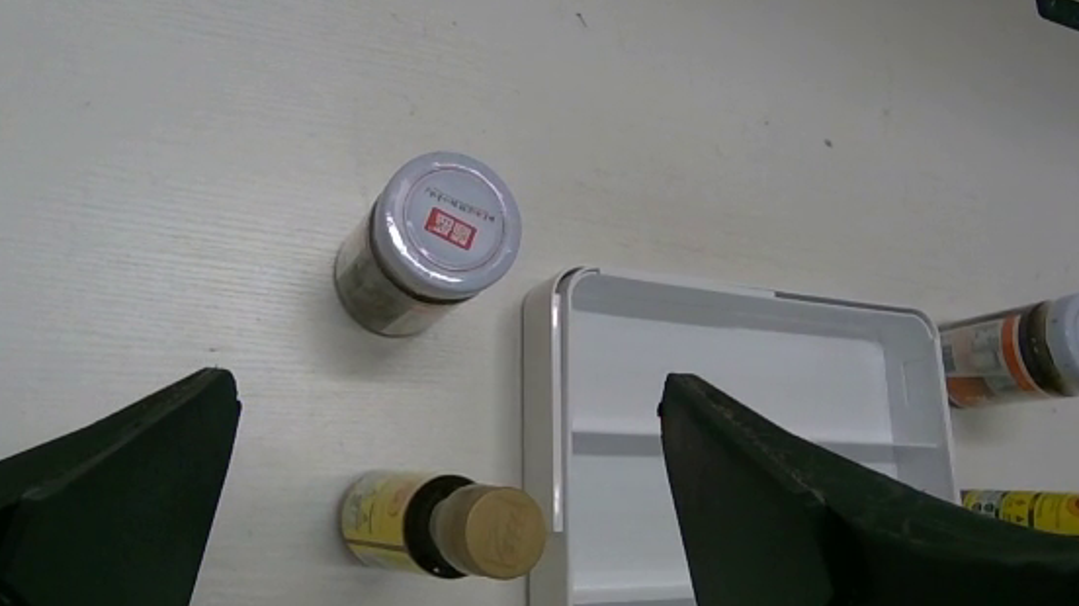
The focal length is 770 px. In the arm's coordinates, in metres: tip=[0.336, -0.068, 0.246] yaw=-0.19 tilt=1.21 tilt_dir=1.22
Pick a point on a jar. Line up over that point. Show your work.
Jar: pixel (436, 237)
Where the gripper would land: (267, 473)
Offset right in the image ~ 0.046 m
Offset up in the image ~ 0.088 m
Image right, in the arm's axes = (cos(yaw), sin(yaw)) = (cos(-0.19), sin(-0.19)) = (0.982, -0.189)
Image up, in the arm's axes = (-sin(yaw), cos(yaw)) = (0.189, 0.982)
Move = offset right * image right + offset up * image up = 0.046 * (0.982, -0.189) + 0.088 * (0.189, 0.982) = (0.062, 0.078) m
Target = tip + move = (0.336, -0.068) + (0.062, 0.078) = (0.398, 0.010) m
Distance to move = sqrt(0.062**2 + 0.078**2) = 0.100 m
Already lined up (within 0.02 m)? 0.100 >= 0.02, so no
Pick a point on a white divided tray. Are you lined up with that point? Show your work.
White divided tray: pixel (845, 374)
Where the gripper would land: (267, 473)
Offset right in the image ~ 0.358 m
Offset up in the image ~ 0.073 m
Image right, in the arm's axes = (cos(yaw), sin(yaw)) = (cos(-0.19), sin(-0.19)) = (0.982, -0.189)
Image up, in the arm's axes = (-sin(yaw), cos(yaw)) = (0.189, 0.982)
Move = offset right * image right + offset up * image up = 0.358 * (0.982, -0.189) + 0.073 * (0.189, 0.982) = (0.365, 0.004) m
Target = tip + move = (0.336, -0.068) + (0.365, 0.004) = (0.701, -0.064) m
Distance to move = sqrt(0.365**2 + 0.004**2) = 0.365 m
Lined up (within 0.02 m)? 0.365 >= 0.02, so no
